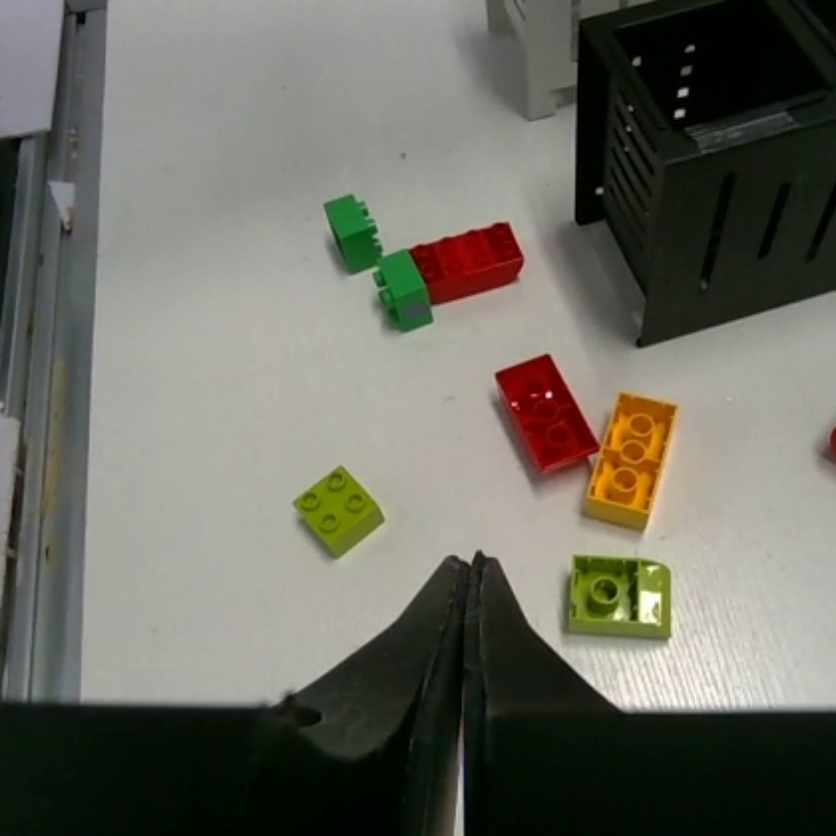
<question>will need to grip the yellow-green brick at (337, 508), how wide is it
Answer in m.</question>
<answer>0.031 m</answer>
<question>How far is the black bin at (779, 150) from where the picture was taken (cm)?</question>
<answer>33.9 cm</answer>
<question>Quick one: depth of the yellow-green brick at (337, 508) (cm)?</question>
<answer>38.6 cm</answer>
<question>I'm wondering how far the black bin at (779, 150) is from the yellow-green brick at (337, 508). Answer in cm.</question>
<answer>26.1 cm</answer>
